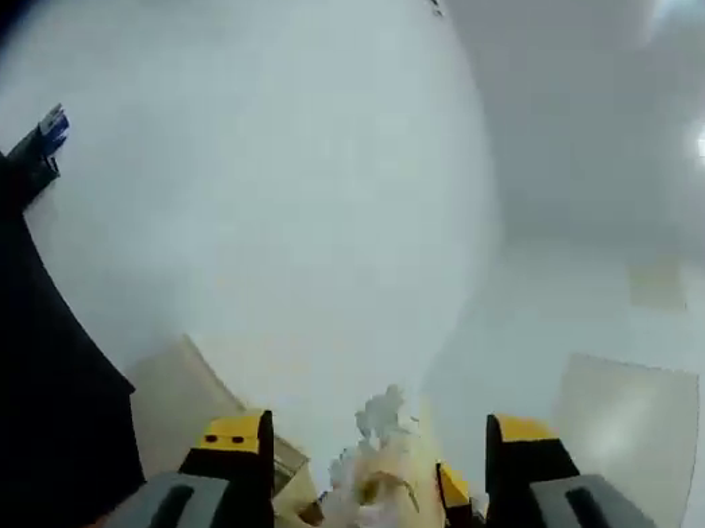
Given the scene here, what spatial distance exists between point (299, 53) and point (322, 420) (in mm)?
907

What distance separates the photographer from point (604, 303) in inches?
33.87

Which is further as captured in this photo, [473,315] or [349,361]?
[473,315]

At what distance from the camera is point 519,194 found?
4.562 ft

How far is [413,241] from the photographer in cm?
87.7

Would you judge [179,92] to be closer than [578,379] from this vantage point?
Yes

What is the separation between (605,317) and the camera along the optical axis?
2.653ft

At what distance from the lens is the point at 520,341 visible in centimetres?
94.2

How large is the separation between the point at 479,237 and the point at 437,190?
438 mm

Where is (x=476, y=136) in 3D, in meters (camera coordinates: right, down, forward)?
(0.579, -0.630, 1.189)

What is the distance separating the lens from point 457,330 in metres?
1.128

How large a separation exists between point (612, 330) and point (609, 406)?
348 millimetres

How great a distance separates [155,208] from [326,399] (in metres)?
0.582

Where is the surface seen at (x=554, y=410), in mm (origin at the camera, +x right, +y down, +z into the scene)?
(642, 463, 654)

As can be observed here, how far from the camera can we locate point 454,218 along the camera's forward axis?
1.069 meters

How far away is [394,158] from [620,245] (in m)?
1.384

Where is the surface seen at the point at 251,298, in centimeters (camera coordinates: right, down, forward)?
(-19.4, 6.3, 51.9)

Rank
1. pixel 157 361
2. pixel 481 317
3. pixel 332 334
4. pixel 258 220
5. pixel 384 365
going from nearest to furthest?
pixel 157 361
pixel 258 220
pixel 332 334
pixel 384 365
pixel 481 317

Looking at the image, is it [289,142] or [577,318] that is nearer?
[289,142]

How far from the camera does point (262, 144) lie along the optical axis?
50.5 cm

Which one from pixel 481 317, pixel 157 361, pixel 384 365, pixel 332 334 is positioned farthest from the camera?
pixel 481 317

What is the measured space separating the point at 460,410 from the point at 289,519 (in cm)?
73.9

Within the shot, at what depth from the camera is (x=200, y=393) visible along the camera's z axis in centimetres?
24.6
